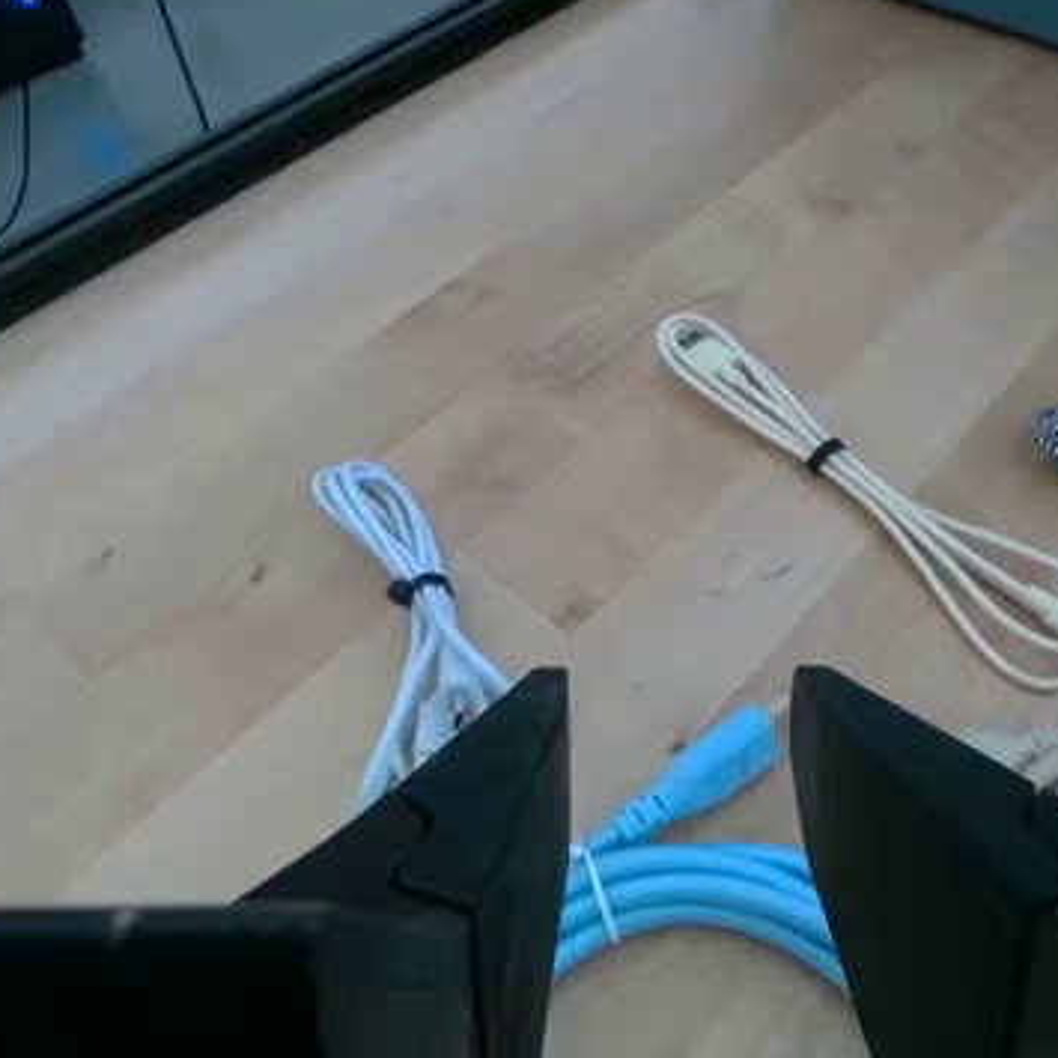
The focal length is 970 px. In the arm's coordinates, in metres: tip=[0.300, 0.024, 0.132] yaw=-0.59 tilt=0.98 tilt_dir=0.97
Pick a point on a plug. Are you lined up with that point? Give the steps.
Plug: pixel (734, 749)
Spot straight below the gripper: (623, 975)
Gap right in the image: about 0.028 m
Gap up in the image: about 0.049 m
Image right, in the arm's axes = (cos(yaw), sin(yaw)) = (cos(-0.59), sin(-0.59)) = (0.831, -0.556)
Image up, in the arm's axes = (-sin(yaw), cos(yaw)) = (0.556, 0.831)
Move = gap right * image right + gap up * image up = 0.028 * (0.831, -0.556) + 0.049 * (0.556, 0.831) = (0.051, 0.025) m
Target = tip + move = (0.300, 0.024) + (0.051, 0.025) = (0.351, 0.049) m
Distance to move = sqrt(0.051^2 + 0.025^2) = 0.057 m
Lined up (within 0.02 m)? 0.057 >= 0.02, so no
